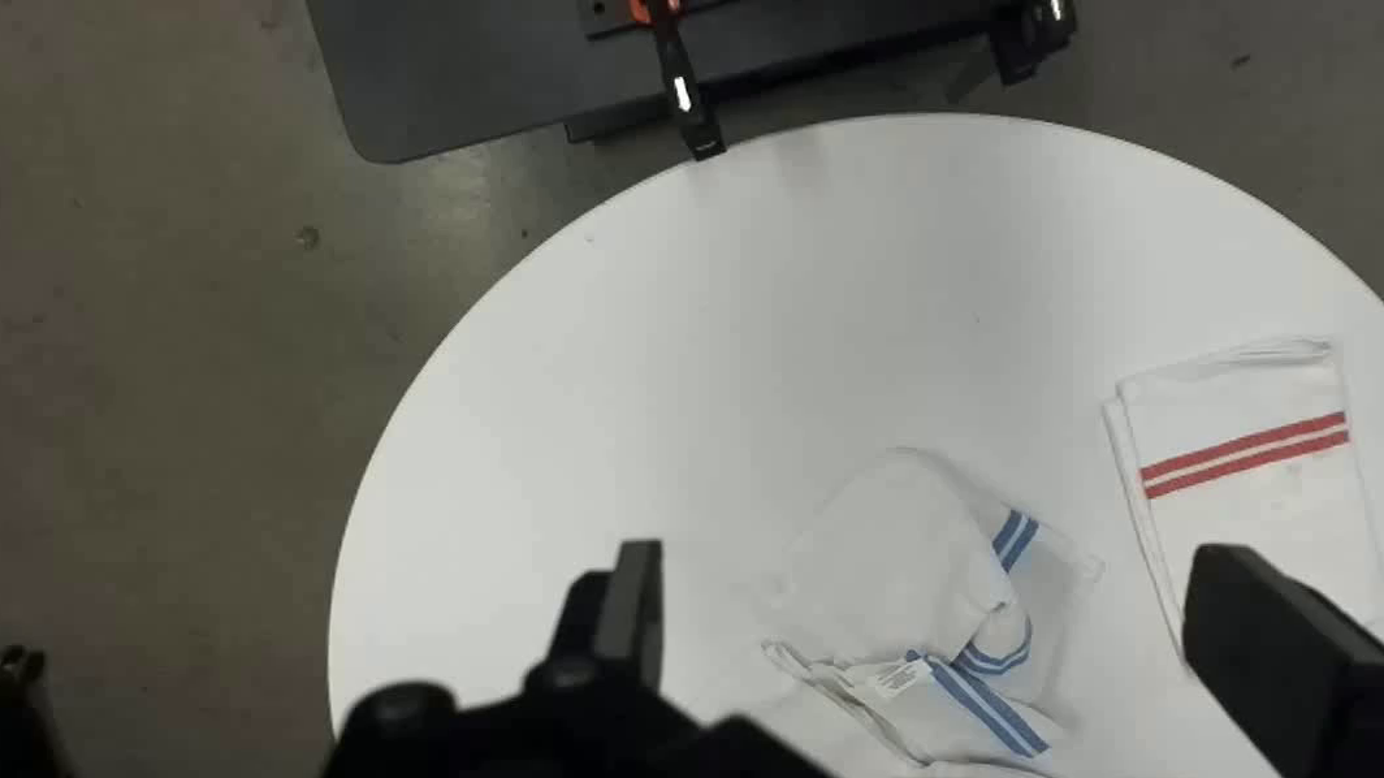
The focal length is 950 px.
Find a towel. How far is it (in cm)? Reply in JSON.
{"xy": [1228, 424], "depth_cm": 67.3}
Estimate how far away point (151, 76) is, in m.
1.521
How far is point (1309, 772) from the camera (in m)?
0.130
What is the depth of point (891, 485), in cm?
69.5
